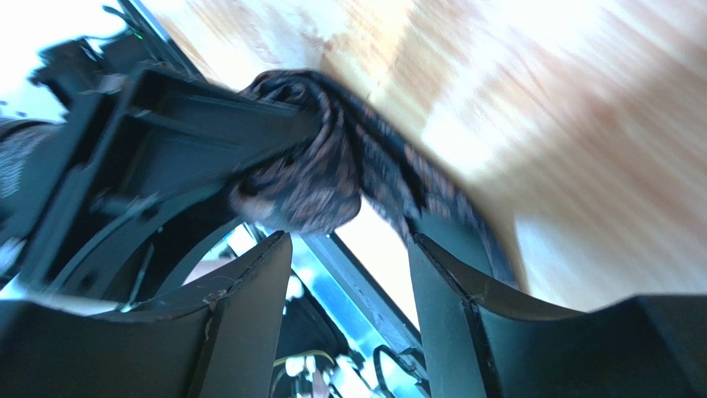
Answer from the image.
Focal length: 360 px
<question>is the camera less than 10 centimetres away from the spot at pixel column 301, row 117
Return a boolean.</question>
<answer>false</answer>
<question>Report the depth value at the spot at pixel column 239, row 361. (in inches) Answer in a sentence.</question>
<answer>The depth of the spot at pixel column 239, row 361 is 3.4 inches.</answer>
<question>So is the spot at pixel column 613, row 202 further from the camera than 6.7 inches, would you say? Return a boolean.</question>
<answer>false</answer>
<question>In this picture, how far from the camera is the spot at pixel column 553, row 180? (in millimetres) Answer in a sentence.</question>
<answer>The spot at pixel column 553, row 180 is at a depth of 96 millimetres.</answer>
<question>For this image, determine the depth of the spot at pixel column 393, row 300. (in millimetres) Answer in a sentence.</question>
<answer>Looking through the camera, the spot at pixel column 393, row 300 is about 315 millimetres away.</answer>
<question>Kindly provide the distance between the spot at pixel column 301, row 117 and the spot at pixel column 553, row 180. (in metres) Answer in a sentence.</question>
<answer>distance from the spot at pixel column 301, row 117 to the spot at pixel column 553, row 180 is roughly 0.103 metres</answer>
